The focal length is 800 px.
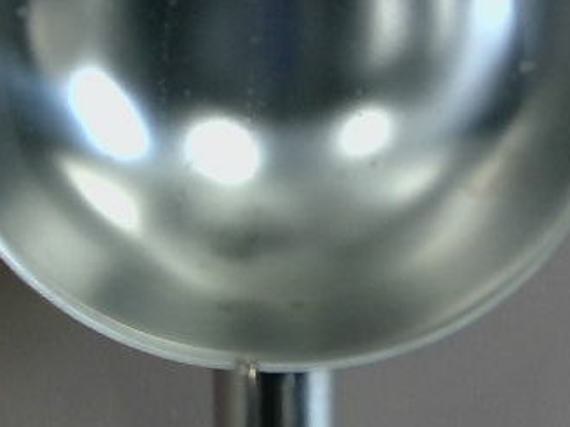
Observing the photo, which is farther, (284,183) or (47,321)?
(47,321)

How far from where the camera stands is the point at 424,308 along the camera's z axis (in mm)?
126

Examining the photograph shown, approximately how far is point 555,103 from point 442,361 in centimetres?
7.8

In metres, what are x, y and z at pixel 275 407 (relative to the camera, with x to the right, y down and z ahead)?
(-0.001, 0.026, 0.111)

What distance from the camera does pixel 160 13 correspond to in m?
0.127

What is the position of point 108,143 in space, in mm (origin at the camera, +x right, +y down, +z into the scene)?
(-28, -11, 127)

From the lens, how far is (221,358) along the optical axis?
4.36 inches

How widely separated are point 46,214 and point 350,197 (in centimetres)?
4.8

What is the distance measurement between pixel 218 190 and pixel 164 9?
31mm

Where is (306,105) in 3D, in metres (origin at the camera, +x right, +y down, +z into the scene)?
(0.004, -0.018, 0.132)

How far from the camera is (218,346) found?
0.370ft

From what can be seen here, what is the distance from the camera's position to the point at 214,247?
12.7 centimetres

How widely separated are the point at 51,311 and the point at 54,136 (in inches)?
2.13

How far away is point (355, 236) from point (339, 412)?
7.4 centimetres

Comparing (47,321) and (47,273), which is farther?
(47,321)

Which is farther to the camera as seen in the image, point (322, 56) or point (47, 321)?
point (47, 321)

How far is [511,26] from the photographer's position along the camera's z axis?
13.5 cm

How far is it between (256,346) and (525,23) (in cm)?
6.9

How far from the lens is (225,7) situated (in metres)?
0.128

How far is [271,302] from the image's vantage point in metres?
0.124

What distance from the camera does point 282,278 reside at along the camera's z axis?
127 millimetres
